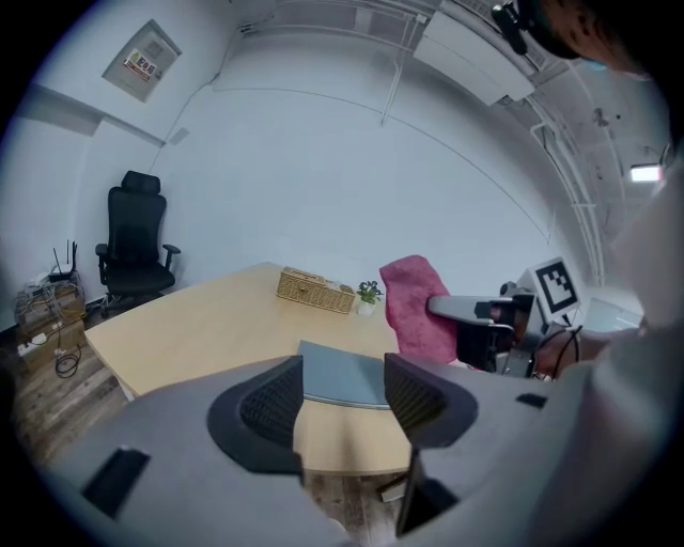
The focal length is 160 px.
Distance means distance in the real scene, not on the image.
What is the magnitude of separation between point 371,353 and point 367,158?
124.2 cm

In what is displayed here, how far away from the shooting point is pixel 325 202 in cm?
107.8

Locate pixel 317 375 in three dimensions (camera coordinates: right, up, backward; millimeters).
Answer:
(-48, -198, -277)

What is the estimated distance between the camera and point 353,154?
1025mm

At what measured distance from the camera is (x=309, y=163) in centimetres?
102.5

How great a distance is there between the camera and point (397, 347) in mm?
502

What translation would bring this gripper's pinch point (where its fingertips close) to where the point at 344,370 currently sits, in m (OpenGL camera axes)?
(-0.004, -0.157, -0.206)

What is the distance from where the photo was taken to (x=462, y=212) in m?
1.12

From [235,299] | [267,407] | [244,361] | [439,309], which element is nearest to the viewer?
[267,407]

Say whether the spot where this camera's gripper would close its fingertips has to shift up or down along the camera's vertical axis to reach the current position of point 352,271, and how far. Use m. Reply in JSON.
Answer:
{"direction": "up", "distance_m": 0.062}

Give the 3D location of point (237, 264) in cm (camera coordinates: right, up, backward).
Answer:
(-81.0, 6.7, -111.1)

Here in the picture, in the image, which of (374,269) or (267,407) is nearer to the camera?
(267,407)

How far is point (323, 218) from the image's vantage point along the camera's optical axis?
109.5 cm

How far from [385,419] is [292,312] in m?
0.40

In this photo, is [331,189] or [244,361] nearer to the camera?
[244,361]

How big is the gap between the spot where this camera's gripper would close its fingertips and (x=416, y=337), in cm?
11.8

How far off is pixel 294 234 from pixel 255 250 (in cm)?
32.0

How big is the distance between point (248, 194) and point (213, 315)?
3.473 feet

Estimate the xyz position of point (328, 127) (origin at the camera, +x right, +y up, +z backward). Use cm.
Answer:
(-10.7, 111.7, -97.7)

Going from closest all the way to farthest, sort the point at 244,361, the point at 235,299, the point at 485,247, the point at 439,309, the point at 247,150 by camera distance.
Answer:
the point at 439,309
the point at 244,361
the point at 235,299
the point at 247,150
the point at 485,247

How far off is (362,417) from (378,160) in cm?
138.3

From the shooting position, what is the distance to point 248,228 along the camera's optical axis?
1074 millimetres

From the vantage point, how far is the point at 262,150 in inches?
38.62

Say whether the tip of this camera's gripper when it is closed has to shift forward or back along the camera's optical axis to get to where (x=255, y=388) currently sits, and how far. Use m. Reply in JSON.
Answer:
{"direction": "back", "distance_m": 0.050}

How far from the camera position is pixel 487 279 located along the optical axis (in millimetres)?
1210

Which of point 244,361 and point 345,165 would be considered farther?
point 345,165

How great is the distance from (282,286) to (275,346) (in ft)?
0.96
